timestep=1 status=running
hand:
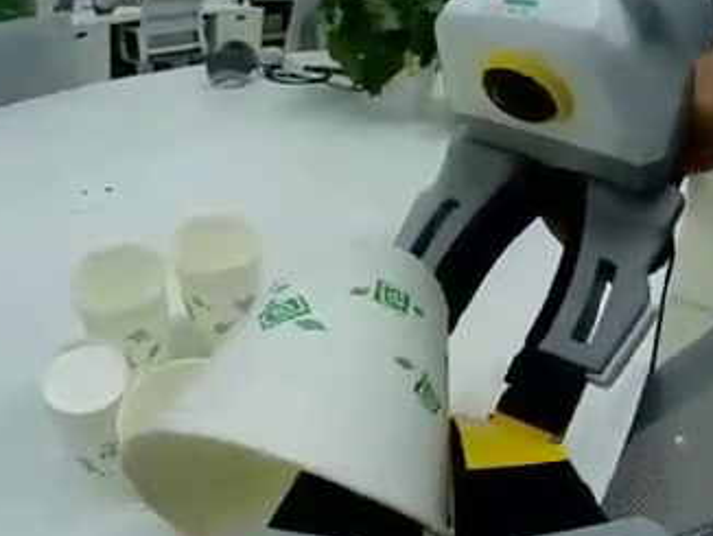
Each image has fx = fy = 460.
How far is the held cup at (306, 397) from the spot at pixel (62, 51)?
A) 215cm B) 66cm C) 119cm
C

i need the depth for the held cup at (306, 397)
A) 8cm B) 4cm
A

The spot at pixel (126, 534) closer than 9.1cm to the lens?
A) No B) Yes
A

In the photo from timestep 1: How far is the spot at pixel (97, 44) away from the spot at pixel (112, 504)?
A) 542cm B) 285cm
B

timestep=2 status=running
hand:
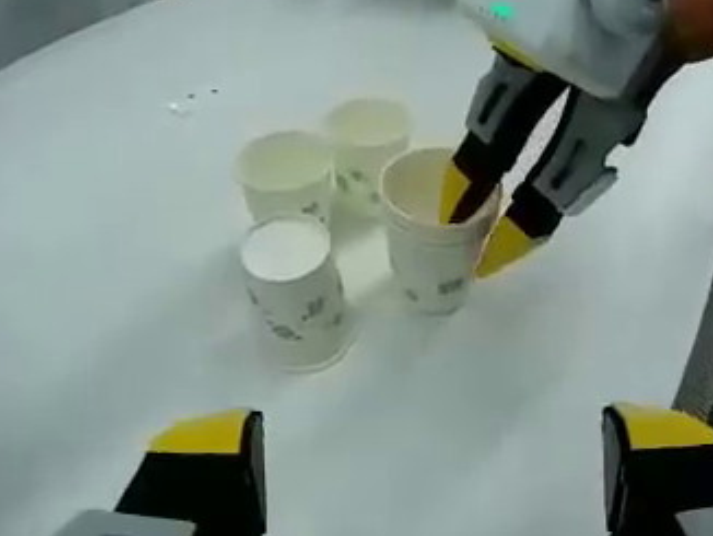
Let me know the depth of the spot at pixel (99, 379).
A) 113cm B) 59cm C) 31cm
C

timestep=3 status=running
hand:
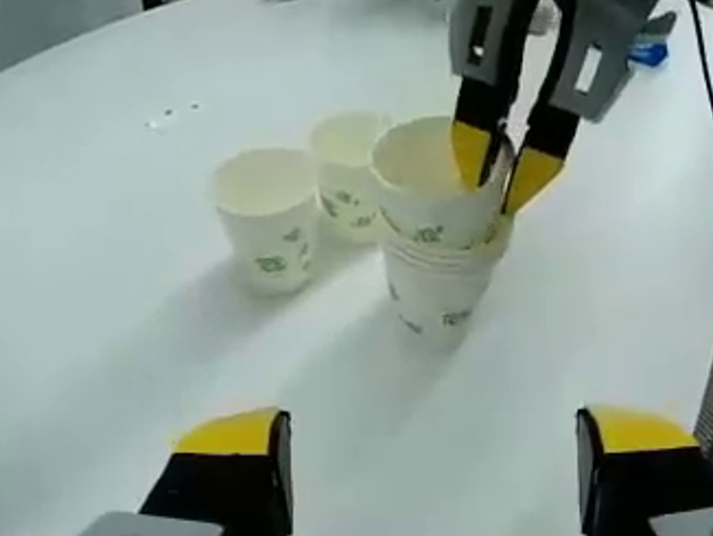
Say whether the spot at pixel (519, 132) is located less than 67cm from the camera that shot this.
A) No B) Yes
B

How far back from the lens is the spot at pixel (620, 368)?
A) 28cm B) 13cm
A

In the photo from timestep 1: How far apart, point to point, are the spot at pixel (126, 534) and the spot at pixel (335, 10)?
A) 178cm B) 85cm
B

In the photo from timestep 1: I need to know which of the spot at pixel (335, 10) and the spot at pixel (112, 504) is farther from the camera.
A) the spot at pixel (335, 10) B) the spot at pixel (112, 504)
A

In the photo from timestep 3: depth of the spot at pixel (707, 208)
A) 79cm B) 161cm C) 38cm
C

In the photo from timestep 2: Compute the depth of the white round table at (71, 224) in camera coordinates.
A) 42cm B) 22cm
A

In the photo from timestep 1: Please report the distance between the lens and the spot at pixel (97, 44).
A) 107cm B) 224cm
B

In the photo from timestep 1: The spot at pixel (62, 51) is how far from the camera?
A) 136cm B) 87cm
B

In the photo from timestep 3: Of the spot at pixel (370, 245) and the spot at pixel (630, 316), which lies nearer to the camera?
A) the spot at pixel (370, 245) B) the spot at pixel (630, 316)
B

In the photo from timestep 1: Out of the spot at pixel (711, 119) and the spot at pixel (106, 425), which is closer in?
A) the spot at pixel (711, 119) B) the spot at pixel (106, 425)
A

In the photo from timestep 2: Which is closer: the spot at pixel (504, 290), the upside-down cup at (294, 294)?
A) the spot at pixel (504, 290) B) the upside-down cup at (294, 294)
B

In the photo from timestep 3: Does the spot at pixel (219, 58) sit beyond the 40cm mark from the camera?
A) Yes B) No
A

